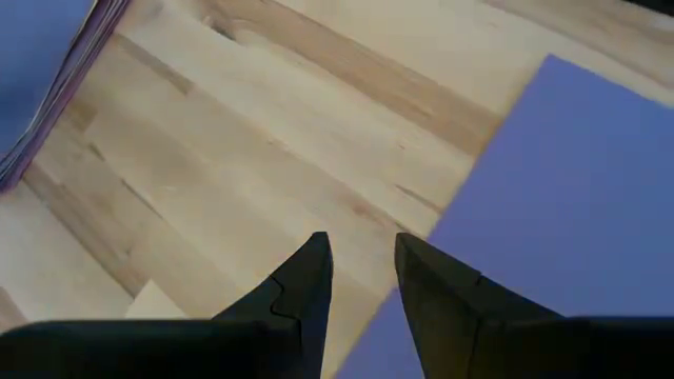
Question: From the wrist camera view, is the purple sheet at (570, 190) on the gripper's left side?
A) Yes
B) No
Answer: B

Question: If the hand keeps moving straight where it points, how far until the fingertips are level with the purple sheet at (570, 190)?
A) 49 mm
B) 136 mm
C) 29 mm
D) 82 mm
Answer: D

